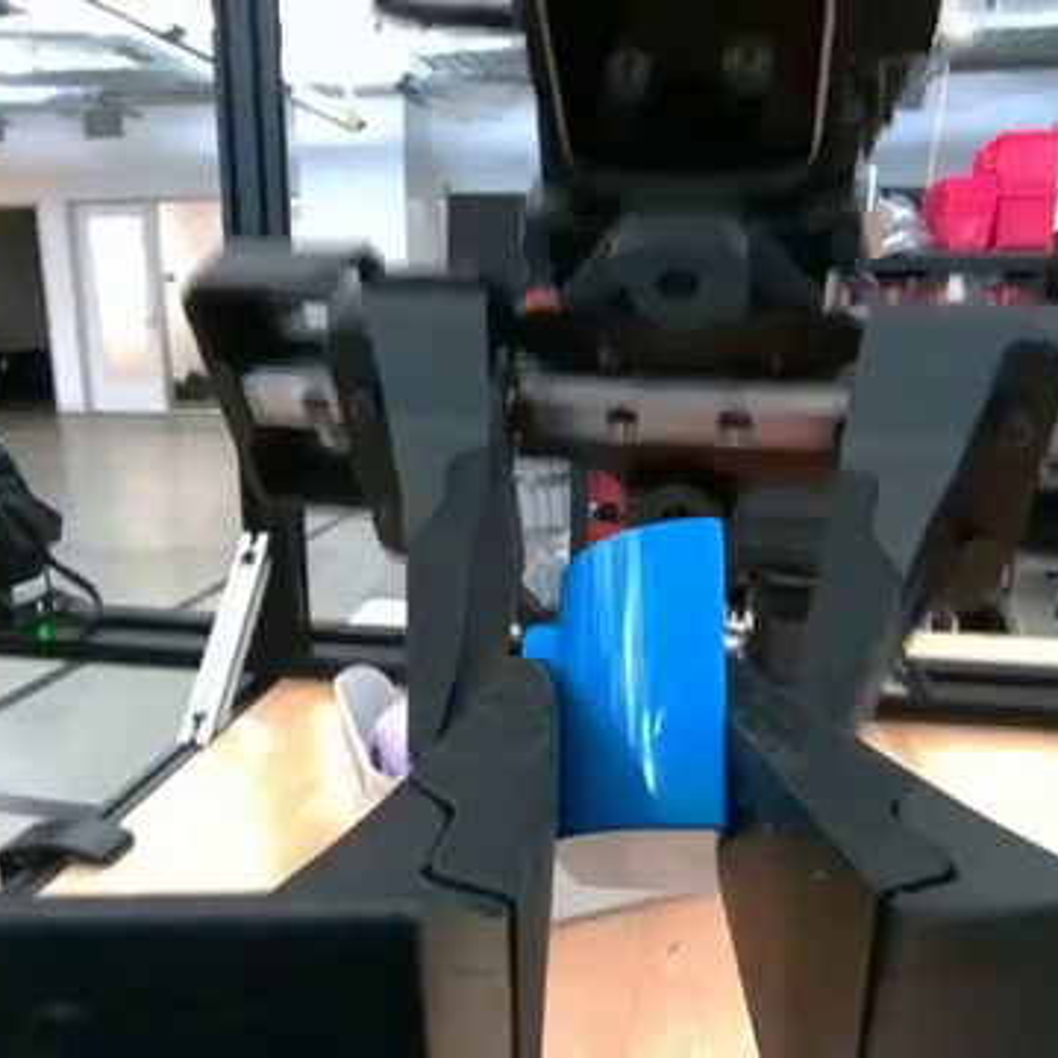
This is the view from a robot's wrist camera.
* **the smooth blue block at [633, 656] length estimate:** 3.0 cm
* **the smooth blue block at [633, 656] width across:** 1.7 cm
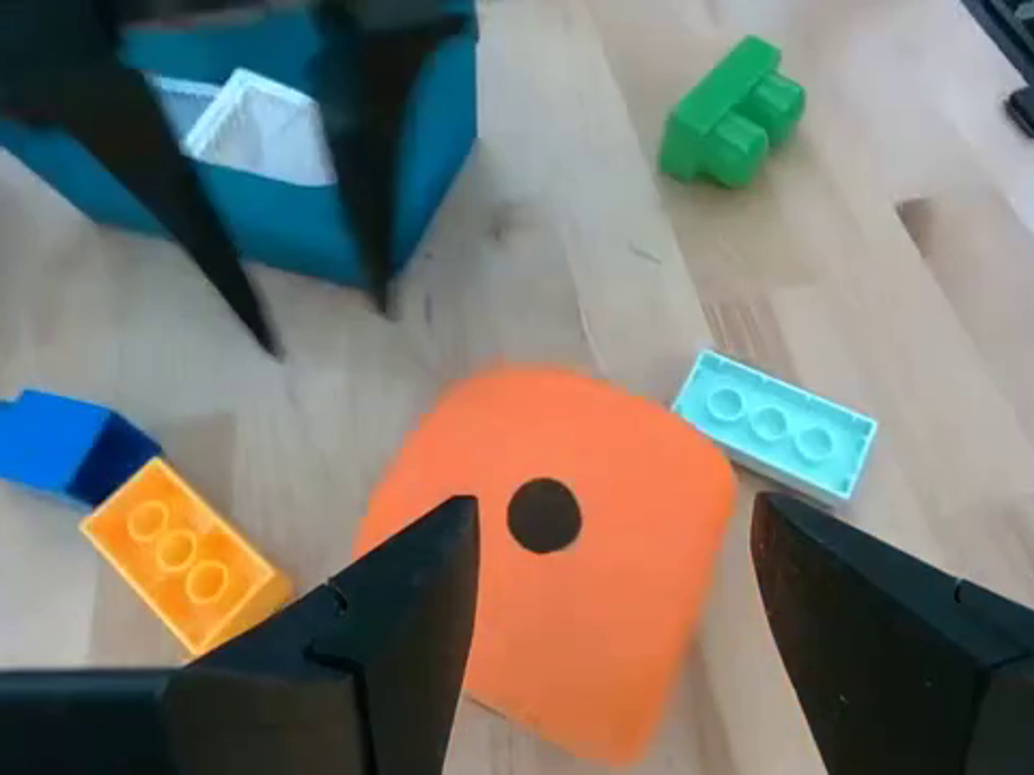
* **the pale teal studded plastic block length estimate:** 6.4 cm
